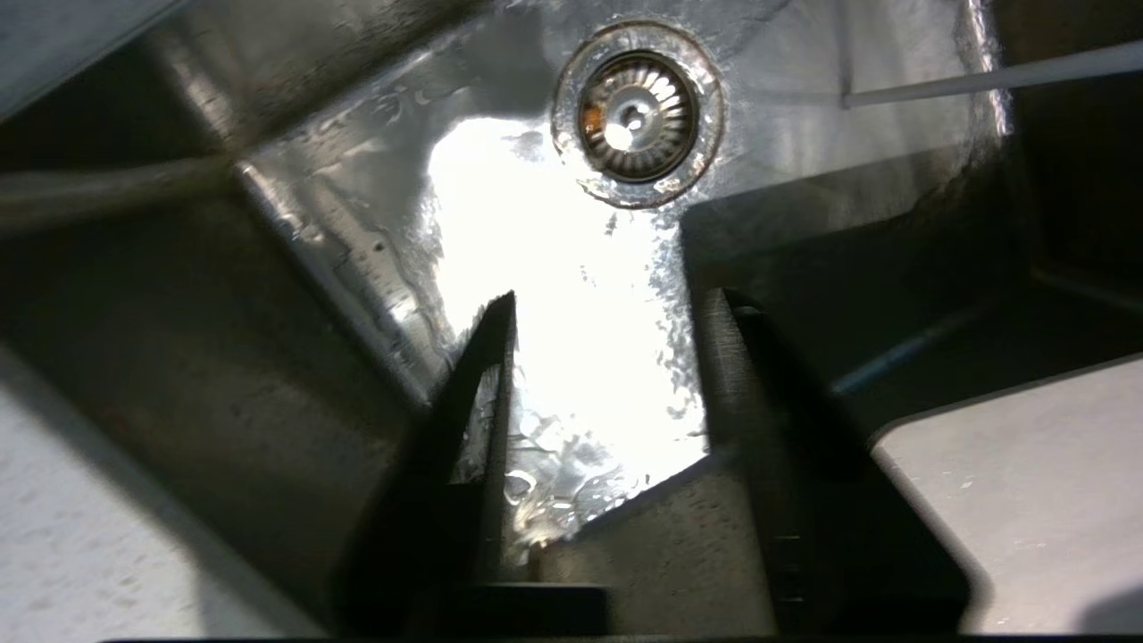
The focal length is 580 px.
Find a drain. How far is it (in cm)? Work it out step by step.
Pixel: (637, 112)
Opposite edges: (553, 115), (721, 115)
Span in the image = 721 - 553 = 168 px
Real span ~ 11.4 cm
Distance = focal length * real span / span in the image = 580 * 11.4 / 168 = 39.4 cm
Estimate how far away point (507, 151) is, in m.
0.376
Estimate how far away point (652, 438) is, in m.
0.452
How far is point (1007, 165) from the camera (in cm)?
41.7
